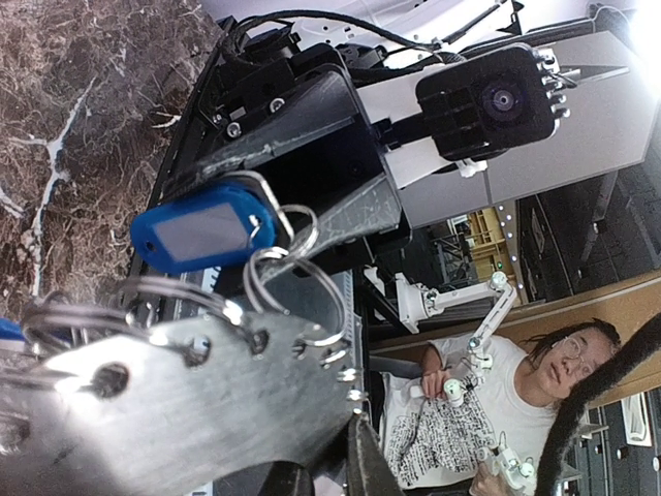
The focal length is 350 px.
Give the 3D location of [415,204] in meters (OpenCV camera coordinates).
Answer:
(0.376, -0.182, 1.386)

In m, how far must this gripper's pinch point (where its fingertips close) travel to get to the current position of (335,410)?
0.015

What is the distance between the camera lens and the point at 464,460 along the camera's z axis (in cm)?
82.5

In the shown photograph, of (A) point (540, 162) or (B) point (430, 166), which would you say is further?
(A) point (540, 162)

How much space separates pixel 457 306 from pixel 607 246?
3993 mm

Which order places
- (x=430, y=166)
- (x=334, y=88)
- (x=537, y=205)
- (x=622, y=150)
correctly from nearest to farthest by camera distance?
(x=334, y=88), (x=430, y=166), (x=622, y=150), (x=537, y=205)

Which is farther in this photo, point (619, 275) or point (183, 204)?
point (619, 275)

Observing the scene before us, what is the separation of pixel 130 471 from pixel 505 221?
6649mm

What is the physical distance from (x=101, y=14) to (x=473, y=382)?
112.1 centimetres

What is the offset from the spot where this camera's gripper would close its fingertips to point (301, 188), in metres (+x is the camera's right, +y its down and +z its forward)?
(-0.011, -0.080, 0.058)

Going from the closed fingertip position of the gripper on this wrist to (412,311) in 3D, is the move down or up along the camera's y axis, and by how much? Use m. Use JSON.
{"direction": "down", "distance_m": 0.125}

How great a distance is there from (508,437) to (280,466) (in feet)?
3.230

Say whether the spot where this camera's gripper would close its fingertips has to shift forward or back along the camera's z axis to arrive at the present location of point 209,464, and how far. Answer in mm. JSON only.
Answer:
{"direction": "back", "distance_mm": 34}

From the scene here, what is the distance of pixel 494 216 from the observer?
601.4 centimetres

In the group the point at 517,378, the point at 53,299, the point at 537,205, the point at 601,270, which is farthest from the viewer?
the point at 537,205

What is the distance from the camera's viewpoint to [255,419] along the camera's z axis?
2.63 inches

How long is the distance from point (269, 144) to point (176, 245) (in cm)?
3.8

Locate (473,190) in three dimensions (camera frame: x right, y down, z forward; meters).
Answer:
(0.601, -0.234, 1.312)

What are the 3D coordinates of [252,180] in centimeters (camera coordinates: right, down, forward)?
(-1.8, -1.8, 8.8)

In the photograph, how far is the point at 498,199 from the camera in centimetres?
132.1

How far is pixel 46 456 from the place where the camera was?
3.7 centimetres

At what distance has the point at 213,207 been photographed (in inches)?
3.26

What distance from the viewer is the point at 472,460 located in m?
0.812

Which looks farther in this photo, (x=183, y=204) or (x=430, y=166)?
(x=430, y=166)

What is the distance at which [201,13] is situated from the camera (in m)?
0.479

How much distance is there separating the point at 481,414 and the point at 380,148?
0.961 metres

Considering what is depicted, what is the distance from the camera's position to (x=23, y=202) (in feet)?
0.654
